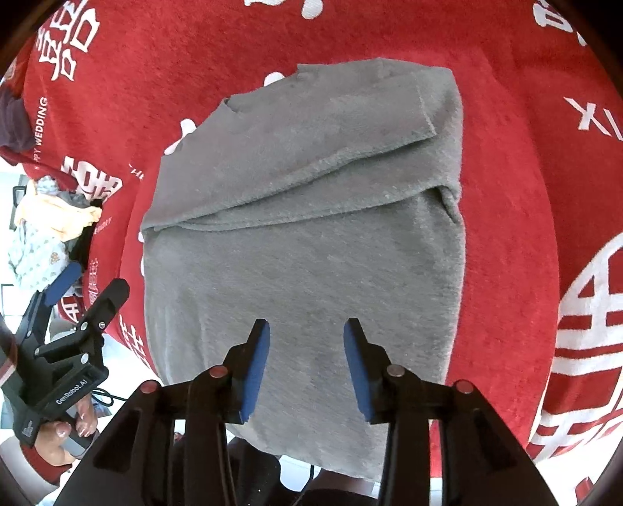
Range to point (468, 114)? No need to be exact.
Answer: 15 cm.
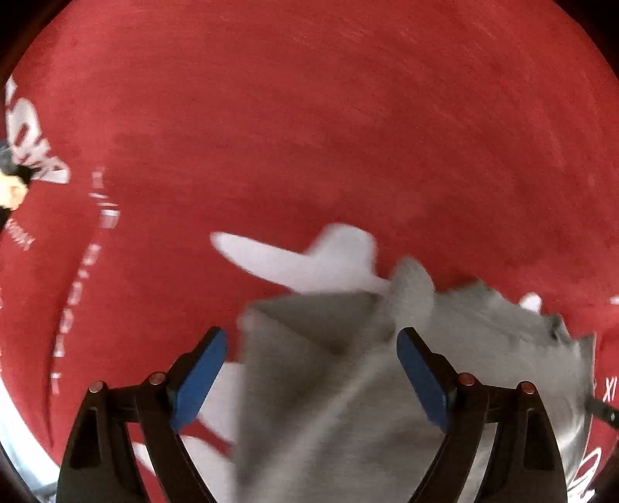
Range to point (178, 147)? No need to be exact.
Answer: 16 cm.
